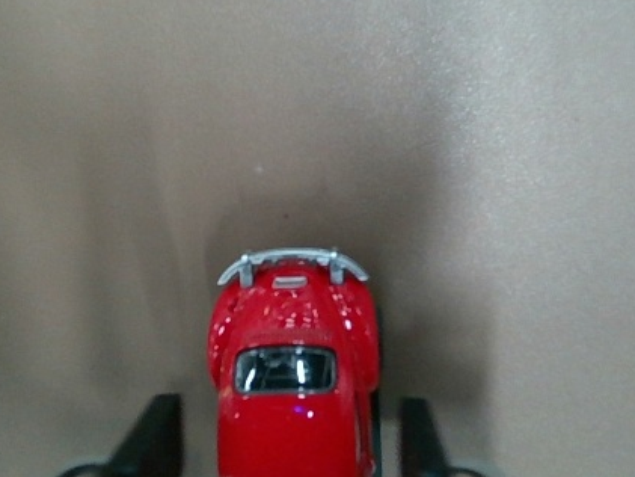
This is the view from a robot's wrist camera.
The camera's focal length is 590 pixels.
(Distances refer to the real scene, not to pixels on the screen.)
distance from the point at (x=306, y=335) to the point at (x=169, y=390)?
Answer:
approximately 6.1 cm
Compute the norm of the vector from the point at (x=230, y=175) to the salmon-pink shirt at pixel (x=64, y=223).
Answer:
This photo doesn't show any salmon-pink shirt.
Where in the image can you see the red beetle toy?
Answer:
(x=296, y=430)
